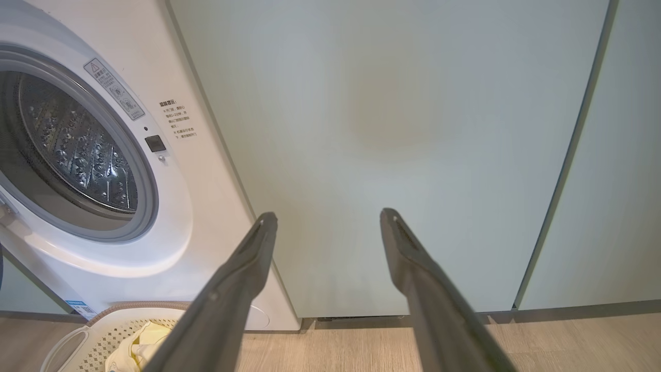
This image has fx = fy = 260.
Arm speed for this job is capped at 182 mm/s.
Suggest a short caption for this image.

A robot gripper in a laundry area beside a washing machine and basket.

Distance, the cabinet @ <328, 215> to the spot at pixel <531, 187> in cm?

27.0 centimetres.

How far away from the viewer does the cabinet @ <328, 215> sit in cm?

36.6 centimetres.

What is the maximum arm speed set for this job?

The arm speed is capped at 182 mm/s.

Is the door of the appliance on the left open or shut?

It is open, with the metal drum visible inside.

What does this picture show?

Two dark gripper fingers reach toward pale flat panels, with a white front-loading washing machine and a laundry basket on the left above a wood-look floor.

